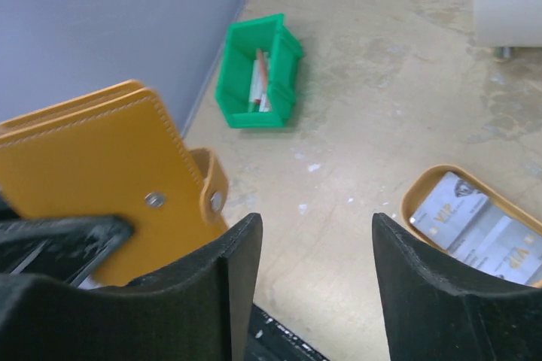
If a crop mistakenly cut the part of the card holder @ (x=100, y=165) out of the photo, which half was removed, right or left?
[A] left
[B] right
Answer: A
If one sentence says the card holder @ (x=100, y=165) is not left of centre and another says the card holder @ (x=100, y=165) is not right of centre, which sentence is wrong, the first or the second?
[A] the first
[B] the second
Answer: A
